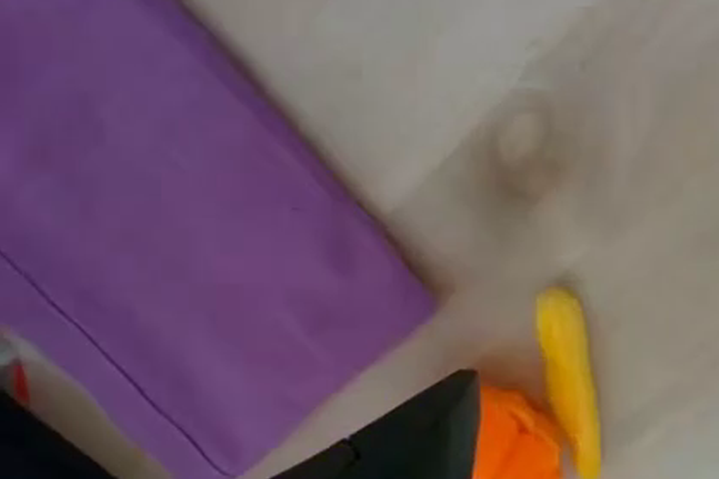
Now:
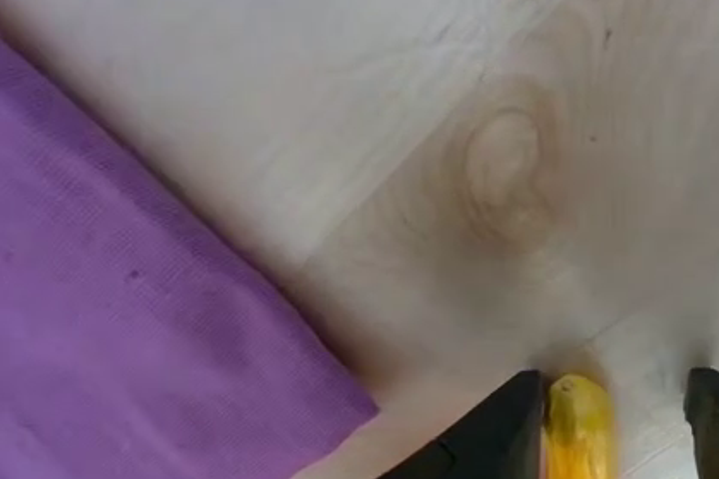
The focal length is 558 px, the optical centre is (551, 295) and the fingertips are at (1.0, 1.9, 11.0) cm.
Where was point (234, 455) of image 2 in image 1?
[347, 340]
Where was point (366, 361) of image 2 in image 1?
[433, 278]
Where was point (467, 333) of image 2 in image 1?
[499, 261]
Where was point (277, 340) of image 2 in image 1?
[377, 264]
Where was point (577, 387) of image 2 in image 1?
[557, 297]
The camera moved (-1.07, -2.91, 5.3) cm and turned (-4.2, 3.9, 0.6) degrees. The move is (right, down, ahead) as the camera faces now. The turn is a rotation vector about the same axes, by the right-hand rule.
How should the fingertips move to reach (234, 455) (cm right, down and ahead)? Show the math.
Match in image 1: (347, 340)
Lens distortion: small
Without the rotation = (347, 340) rotated by (4.2, -3.9, -0.6) degrees = (304, 302)
Disparity in y = 302 - 455 = -153 px
Pixels from centre = 302 - 295 = 7 px
Depth = (focal length * move down - pixels from centre * move ahead) / disparity = (558 * (-2.91) - 7 * 5.3) / (-153) = (-1623.78 - 37.1) / (-153) = -1660.88 / (-153) = 10.9 cm
Right of the camera = (x - centre x) * depth / focal length = (234 - 551) * 10.9 / 558 = -6.2 cm
Down from the camera = (y - centre y) * depth / focal length = (455 - 295) * 10.9 / 558 = 3.1 cm
From the fingertips = (right, down, depth) - fingertips = (-6.2, 3.1, 10.9) - (1.0, 1.9, 11.0) = (-7.2, 1.2, -0.1) cm
Between the fingers? no
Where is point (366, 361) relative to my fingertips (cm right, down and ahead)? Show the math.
Match in image 1: (433, 278)
Lens distortion: small
Without the rotation = (433, 278) rotated by (4.2, -3.9, -0.6) degrees = (392, 238)
Disparity in y = 238 - 361 = -123 px
Pixels from centre = 238 - 295 = -57 px
Depth = (focal length * move down - pixels from centre * move ahead) / disparity = (558 * (-2.91) - (-57) * 5.3) / (-123) = (-1623.78 - (-302.1)) / (-123) = -1321.68 / (-123) = 10.7 cm
Right of the camera = (x - centre x) * depth / focal length = (366 - 551) * 10.7 / 558 = -3.5 cm
Down from the camera = (y - centre y) * depth / focal length = (361 - 295) * 10.7 / 558 = 1.3 cm
From the fingertips = (right, down, depth) - fingertips = (-3.5, 1.3, 10.7) - (1.0, 1.9, 11.0) = (-4.5, -0.6, -0.3) cm
Between the fingers? maybe
